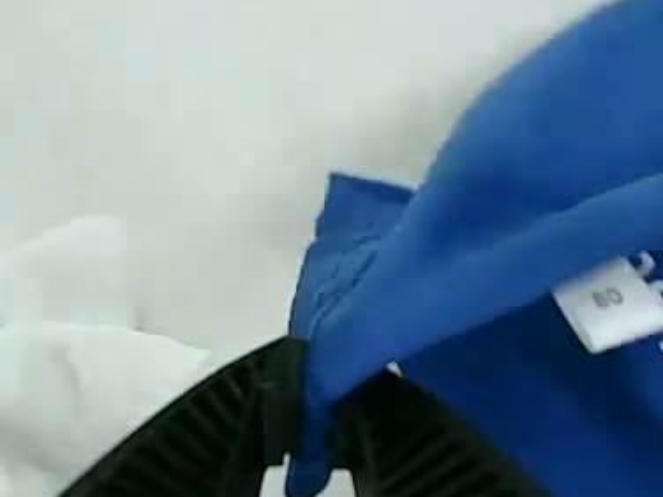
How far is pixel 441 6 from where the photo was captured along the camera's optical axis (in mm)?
256

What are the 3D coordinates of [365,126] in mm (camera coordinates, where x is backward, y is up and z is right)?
(-261, 40, 11)

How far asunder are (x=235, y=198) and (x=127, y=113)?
5.9cm

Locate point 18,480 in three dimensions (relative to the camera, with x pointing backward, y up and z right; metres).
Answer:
(-0.254, -0.073, -0.098)

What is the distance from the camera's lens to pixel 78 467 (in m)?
0.235

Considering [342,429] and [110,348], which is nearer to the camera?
[342,429]

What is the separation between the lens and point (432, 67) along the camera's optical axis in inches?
10.01

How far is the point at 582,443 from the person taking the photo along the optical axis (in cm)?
20.8

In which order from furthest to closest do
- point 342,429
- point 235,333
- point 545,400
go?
point 235,333
point 545,400
point 342,429

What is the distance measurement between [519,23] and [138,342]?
0.500 feet

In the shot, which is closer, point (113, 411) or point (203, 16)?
point (113, 411)

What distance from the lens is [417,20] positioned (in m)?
0.259

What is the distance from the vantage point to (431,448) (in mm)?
105

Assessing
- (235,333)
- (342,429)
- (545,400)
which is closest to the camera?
(342,429)

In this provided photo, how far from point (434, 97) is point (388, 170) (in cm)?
2.7

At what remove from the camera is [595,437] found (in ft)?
0.681

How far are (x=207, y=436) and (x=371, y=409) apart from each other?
24 mm

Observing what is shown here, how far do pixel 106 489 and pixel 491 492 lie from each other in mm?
46

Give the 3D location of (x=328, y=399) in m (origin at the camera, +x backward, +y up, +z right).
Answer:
(-0.123, -0.023, 0.000)

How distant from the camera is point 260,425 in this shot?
0.117 metres

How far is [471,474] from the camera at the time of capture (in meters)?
0.099

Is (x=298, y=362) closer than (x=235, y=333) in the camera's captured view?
Yes
